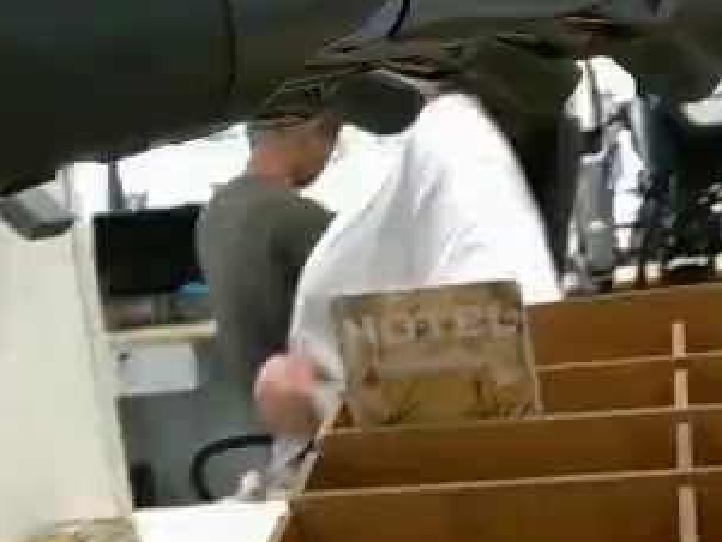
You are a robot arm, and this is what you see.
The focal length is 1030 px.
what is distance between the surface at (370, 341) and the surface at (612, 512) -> 77 mm
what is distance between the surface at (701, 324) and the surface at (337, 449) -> 100 mm
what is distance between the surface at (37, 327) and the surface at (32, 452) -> 67 mm
